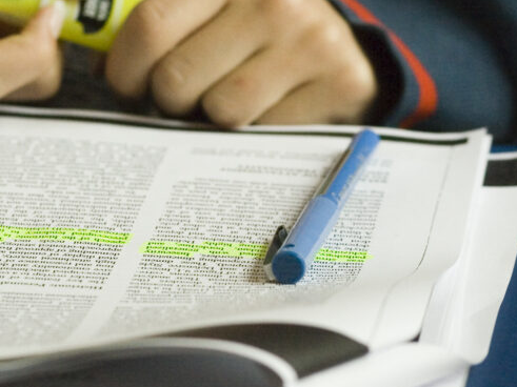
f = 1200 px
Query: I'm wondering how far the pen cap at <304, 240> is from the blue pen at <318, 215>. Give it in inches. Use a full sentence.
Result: Measured in 3D, the distance from the blue pen at <318, 215> to the pen cap at <304, 240> is 0.7 inches.
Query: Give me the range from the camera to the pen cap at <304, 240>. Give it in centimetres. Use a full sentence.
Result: From the lens, the pen cap at <304, 240> is about 37.5 centimetres away.
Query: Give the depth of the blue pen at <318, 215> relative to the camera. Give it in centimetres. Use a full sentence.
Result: The camera is separated from the blue pen at <318, 215> by 38.8 centimetres.
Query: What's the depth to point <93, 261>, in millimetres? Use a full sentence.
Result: In camera coordinates, point <93, 261> has a depth of 380 millimetres.
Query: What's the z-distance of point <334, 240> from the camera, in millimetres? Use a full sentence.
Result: From the viewpoint of this photo, point <334, 240> is 390 millimetres away.
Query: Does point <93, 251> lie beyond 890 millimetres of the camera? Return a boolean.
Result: False
